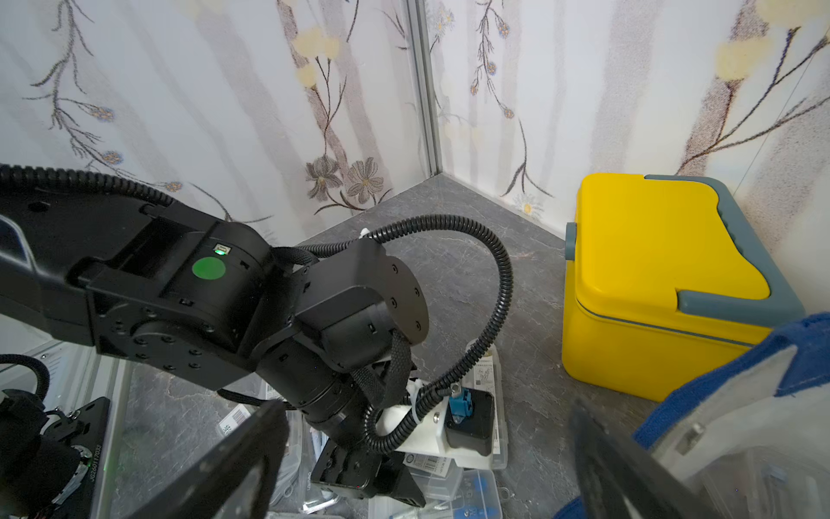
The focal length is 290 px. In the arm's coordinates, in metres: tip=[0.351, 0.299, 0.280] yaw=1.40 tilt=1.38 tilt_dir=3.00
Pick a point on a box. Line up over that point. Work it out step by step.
Box: pixel (651, 278)
Spot straight below the gripper: below the image
Offset right in the image ~ 0.199 m
Offset up in the image ~ 0.158 m
Image right, in the arm's axes = (cos(yaw), sin(yaw)) = (cos(1.40), sin(1.40)) = (0.170, 0.985)
Image up, in the arm's axes = (-sin(yaw), cos(yaw)) = (-0.985, 0.170)
Move = offset right * image right + offset up * image up = 0.199 * (0.170, 0.985) + 0.158 * (-0.985, 0.170) = (-0.122, 0.223) m
Target = tip + move = (0.351, 0.299) + (-0.122, 0.223) = (0.229, 0.522) m
Distance to move = sqrt((-0.122)**2 + 0.223**2) = 0.254 m
Lined up before the move (within 0.02 m)? 0.254 >= 0.02, so no
